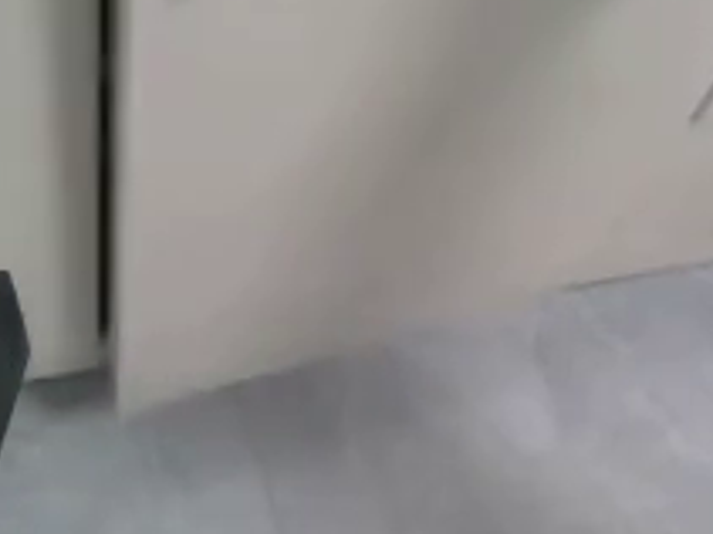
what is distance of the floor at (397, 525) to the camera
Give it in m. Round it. approx. 0.87 m
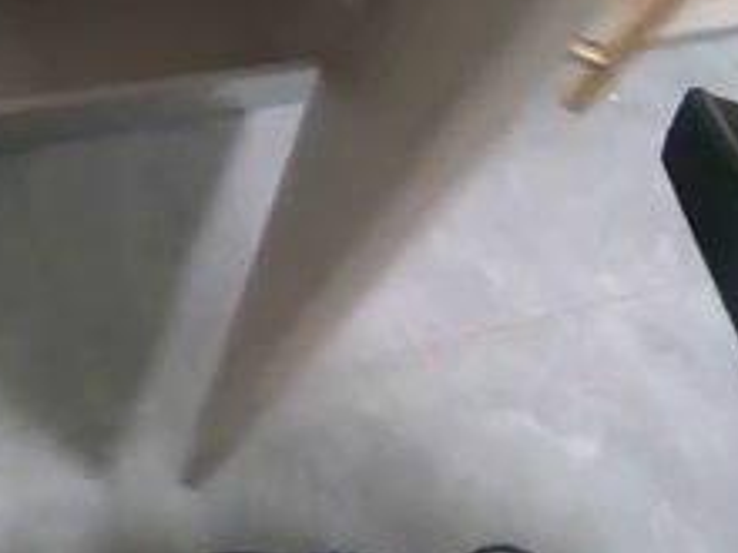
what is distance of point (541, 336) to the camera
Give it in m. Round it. approx. 1.05 m
